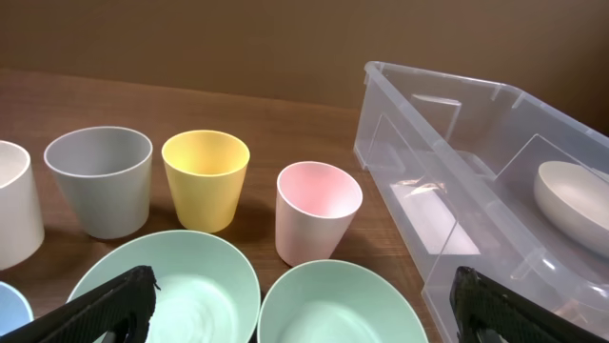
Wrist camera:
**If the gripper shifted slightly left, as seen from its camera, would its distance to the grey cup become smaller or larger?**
Smaller

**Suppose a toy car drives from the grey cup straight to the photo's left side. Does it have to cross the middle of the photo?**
No

